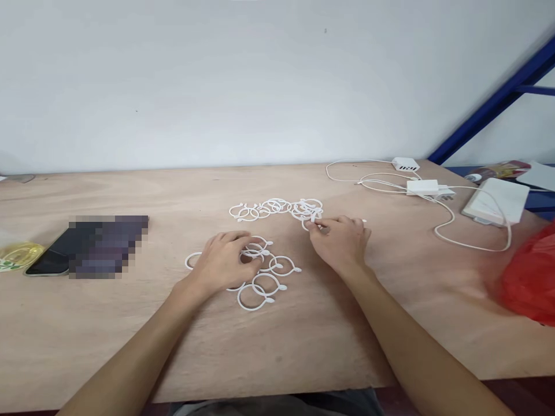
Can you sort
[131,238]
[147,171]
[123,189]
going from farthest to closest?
[147,171] > [123,189] > [131,238]

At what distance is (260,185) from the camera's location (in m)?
0.504

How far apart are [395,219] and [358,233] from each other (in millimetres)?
202

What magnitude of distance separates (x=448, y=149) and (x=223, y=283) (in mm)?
853

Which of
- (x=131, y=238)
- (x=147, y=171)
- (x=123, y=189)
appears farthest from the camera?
(x=147, y=171)

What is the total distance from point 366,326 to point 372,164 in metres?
0.584

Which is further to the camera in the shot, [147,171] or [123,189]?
[147,171]

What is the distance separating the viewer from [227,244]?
259 millimetres

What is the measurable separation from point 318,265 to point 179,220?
0.307m

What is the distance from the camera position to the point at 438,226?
0.448 meters

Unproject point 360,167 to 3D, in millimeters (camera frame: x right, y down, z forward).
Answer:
(256, -173, 632)

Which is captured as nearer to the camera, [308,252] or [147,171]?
[308,252]

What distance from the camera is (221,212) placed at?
40.3 cm

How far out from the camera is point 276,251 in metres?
0.342

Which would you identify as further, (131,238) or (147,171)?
(147,171)

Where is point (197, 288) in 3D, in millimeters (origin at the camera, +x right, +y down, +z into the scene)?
(-98, 132, 207)

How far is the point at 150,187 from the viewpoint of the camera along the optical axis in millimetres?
440

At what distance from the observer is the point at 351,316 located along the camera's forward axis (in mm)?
274

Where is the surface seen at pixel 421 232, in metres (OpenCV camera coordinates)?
(0.286, 0.067, 0.429)

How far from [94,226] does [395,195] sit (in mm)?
722

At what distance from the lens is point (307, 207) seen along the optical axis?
44.0 centimetres

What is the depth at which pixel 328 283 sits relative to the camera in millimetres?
311

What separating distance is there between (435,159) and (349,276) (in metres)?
0.711
